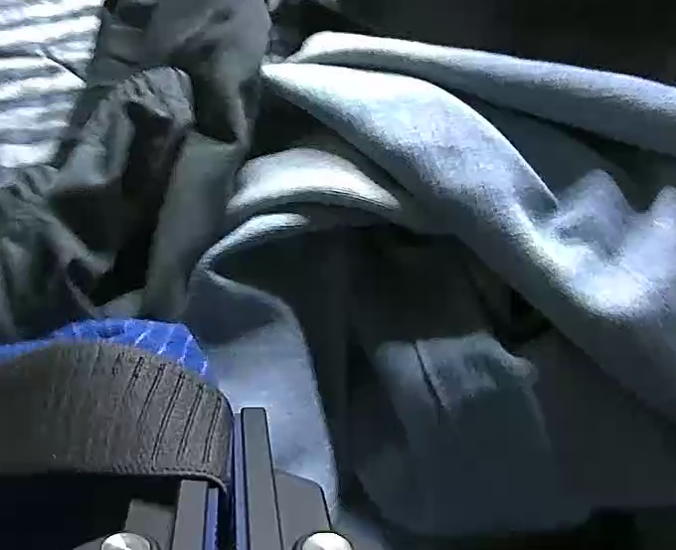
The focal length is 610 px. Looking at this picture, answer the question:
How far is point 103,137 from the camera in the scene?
17.9 centimetres

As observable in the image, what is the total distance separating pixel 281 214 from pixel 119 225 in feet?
0.149

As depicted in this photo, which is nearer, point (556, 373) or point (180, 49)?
point (556, 373)

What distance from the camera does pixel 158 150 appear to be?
17.5 cm

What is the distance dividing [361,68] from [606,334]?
11.8cm

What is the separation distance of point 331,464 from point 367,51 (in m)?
0.133

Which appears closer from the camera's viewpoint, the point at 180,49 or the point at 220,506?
the point at 220,506

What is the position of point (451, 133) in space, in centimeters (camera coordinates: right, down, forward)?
(3.3, -3.9, 16.9)

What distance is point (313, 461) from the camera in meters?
0.152

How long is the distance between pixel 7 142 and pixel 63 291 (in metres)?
0.155

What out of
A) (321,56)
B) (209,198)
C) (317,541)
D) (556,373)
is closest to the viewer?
(317,541)

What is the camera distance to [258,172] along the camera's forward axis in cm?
18.1

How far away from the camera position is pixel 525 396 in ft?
0.497

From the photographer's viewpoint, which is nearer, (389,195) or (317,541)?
(317,541)

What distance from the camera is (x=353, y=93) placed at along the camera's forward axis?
18.4 centimetres

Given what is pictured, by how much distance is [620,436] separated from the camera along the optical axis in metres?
0.148

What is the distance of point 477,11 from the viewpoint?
24.3 centimetres

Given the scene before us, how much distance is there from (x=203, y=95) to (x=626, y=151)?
0.137 m

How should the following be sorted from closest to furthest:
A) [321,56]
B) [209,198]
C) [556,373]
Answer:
[556,373] < [209,198] < [321,56]

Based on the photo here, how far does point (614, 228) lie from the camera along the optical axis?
0.160m

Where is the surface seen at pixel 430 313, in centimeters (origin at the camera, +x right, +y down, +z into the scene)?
(2.6, 1.1, 17.0)

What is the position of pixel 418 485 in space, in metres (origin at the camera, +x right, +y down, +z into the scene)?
(0.024, 0.059, 0.165)

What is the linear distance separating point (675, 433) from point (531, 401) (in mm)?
44
